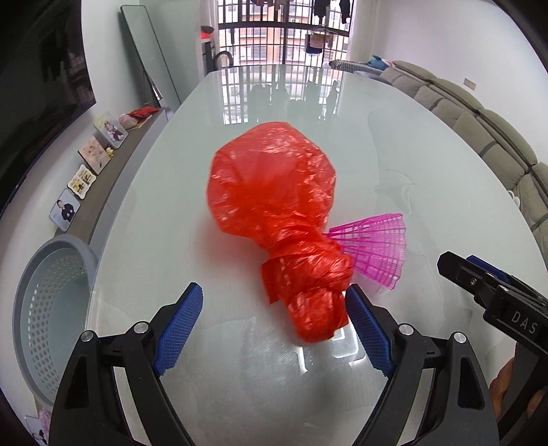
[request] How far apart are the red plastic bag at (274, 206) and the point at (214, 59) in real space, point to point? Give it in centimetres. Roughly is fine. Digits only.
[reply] 332
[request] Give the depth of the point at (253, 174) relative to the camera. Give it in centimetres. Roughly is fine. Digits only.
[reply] 12
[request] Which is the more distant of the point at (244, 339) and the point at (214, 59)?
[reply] point at (214, 59)
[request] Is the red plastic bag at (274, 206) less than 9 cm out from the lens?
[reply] no
